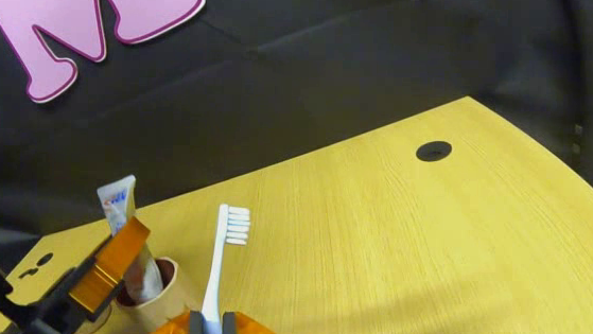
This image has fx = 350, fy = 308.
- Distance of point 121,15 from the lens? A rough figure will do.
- ~0.42 m
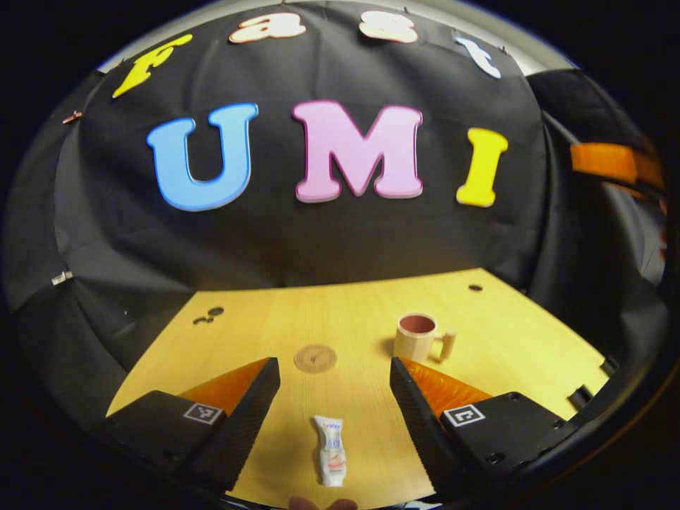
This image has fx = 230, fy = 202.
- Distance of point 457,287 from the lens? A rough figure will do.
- ~0.76 m
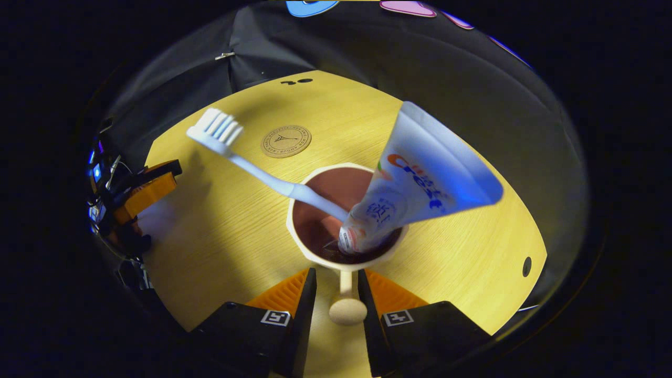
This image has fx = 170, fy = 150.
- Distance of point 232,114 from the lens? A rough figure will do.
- ~0.37 m
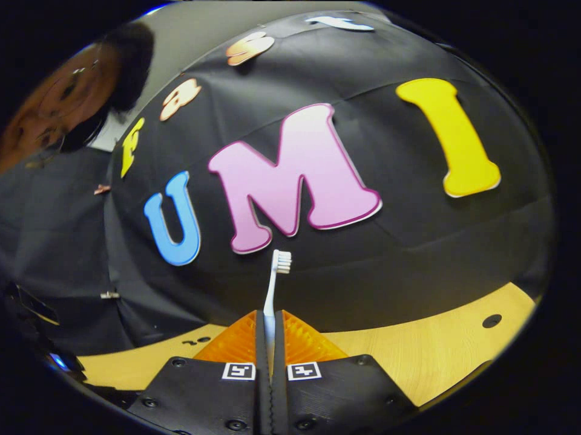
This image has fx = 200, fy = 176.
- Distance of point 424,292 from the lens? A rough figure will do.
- ~0.32 m
